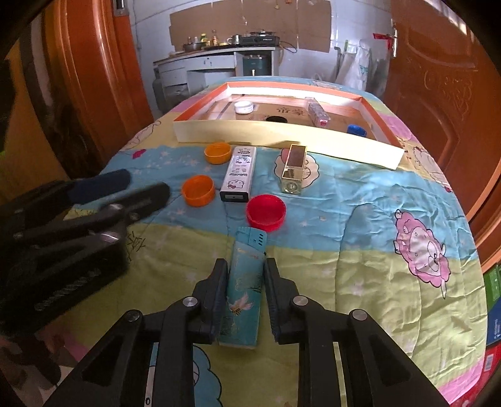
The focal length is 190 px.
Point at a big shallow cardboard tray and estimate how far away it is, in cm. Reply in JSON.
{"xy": [282, 141], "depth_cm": 21.1}
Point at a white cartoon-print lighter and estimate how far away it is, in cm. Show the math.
Position in the image: (240, 175)
Endpoints: (226, 172), (252, 176)
Size in pixels = √((252 − 226)² + (176 − 172)²) = 26 px
Real size ≈ 2.5 cm
Distance from the camera = focal length × real size ÷ size in pixels = 190 × 2.5 ÷ 26 = 18.3 cm
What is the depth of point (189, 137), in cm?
23.6
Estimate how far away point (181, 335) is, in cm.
5.6
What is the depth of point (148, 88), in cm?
201.6
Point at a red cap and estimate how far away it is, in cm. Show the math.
Position in the image: (266, 212)
Endpoints: (246, 208), (285, 217)
Size in pixels = √((285 − 246)² + (217 − 208)²) = 40 px
Real size ≈ 3.0 cm
Distance from the camera = focal length × real size ÷ size in pixels = 190 × 3.0 ÷ 40 = 14.2 cm
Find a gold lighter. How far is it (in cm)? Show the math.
Position in the image: (294, 171)
Endpoints: (283, 168), (303, 170)
Size in pixels = √((303 − 283)² + (170 − 168)²) = 20 px
Real size ≈ 1.8 cm
Distance from the camera = focal length × real size ÷ size in pixels = 190 × 1.8 ÷ 20 = 17.1 cm
